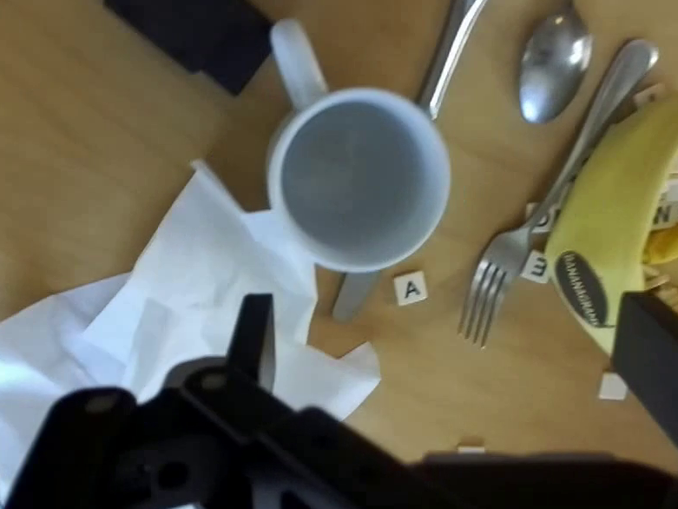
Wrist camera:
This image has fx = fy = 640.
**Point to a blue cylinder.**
I can't see the blue cylinder here.

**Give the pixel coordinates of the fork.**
(503, 261)

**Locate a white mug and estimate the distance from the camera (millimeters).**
(360, 178), 334 mm

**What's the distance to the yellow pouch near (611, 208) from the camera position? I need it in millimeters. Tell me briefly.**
Looks like 374 mm.

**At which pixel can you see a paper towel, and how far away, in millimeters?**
(178, 313), 375 mm

